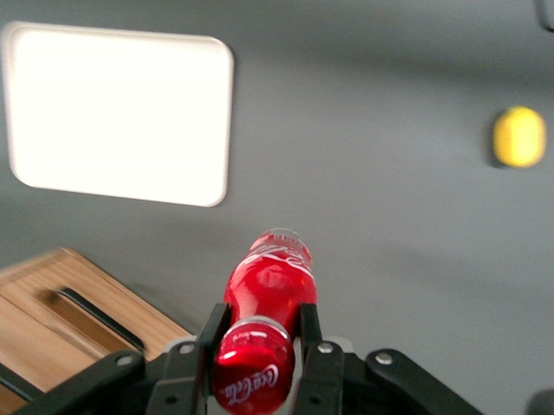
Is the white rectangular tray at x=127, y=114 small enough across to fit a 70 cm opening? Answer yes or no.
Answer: Yes
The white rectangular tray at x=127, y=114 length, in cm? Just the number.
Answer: 37.7
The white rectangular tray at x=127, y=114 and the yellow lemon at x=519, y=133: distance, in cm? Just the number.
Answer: 60.6
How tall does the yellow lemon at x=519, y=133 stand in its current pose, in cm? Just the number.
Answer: 3.3
